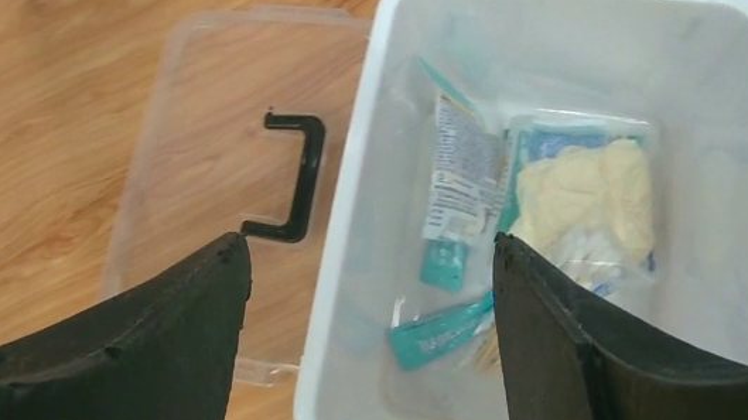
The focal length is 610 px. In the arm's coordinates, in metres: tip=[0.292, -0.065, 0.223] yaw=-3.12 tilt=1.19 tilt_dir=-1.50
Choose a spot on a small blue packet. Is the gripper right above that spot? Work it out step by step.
Small blue packet: pixel (430, 337)
Going straight down, the gripper lands at: (435, 314)
Error right in the picture: about -0.003 m
Error up in the picture: about -0.013 m
Picture right, in the arm's axes = (cos(yaw), sin(yaw)) = (cos(-3.12), sin(-3.12)) = (-1.000, -0.022)
Picture up, in the arm's axes = (-sin(yaw), cos(yaw)) = (0.022, -1.000)
Move = error right * picture right + error up * picture up = -0.003 * (-1.000, -0.022) + (-0.013) * (0.022, -1.000) = (0.003, 0.013) m
Target = tip + move = (0.292, -0.065) + (0.003, 0.013) = (0.295, -0.052) m
Distance to move = sqrt(0.003^2 + 0.013^2) = 0.013 m
Lined up (within 0.02 m)? 0.013 < 0.02, so yes
